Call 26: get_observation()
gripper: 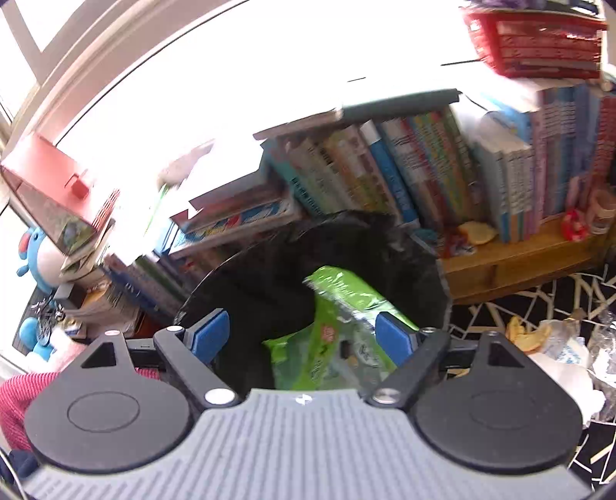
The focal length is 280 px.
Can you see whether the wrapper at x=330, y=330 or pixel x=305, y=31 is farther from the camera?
Pixel x=305, y=31
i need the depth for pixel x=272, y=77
443 millimetres
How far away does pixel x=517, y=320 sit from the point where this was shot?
343 millimetres
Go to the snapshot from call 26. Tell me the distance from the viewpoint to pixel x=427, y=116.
284 millimetres
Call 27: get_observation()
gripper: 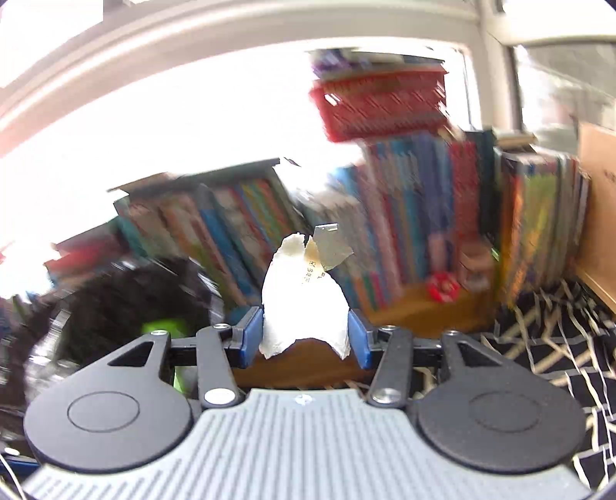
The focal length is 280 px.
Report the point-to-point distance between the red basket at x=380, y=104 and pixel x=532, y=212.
272 millimetres
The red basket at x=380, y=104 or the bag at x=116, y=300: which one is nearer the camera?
The bag
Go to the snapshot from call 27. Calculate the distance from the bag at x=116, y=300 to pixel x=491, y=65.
785 millimetres
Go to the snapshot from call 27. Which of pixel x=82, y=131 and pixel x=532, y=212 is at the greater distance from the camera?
Pixel x=82, y=131
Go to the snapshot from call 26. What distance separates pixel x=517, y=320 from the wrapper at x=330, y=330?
309 millimetres
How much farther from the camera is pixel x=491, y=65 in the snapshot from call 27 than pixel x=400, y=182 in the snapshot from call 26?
82 millimetres
